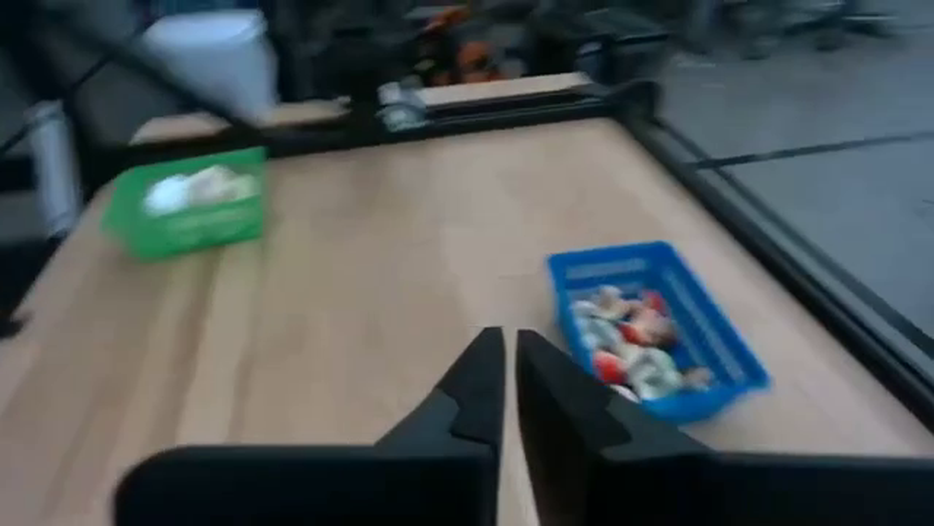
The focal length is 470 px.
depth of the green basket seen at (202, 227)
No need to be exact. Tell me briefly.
About 0.49 m.
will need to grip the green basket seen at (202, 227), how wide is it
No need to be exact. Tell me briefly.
My estimate is 0.15 m.
